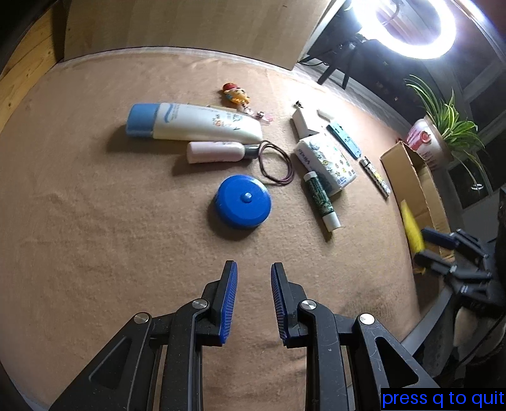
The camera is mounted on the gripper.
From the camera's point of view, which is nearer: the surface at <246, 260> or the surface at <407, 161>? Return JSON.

{"result": "surface at <246, 260>"}

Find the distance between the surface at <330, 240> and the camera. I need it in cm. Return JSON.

{"result_cm": 20.4}

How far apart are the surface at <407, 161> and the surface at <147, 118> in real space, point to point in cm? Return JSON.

{"result_cm": 41.2}

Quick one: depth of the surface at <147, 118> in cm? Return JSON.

{"result_cm": 14.7}

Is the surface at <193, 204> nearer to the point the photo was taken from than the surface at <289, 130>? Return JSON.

{"result": true}

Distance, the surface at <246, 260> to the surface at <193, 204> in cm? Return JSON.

{"result_cm": 6.6}

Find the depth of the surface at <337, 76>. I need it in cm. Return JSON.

{"result_cm": 48.4}

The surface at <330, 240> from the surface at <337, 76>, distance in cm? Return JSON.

{"result_cm": 60.2}

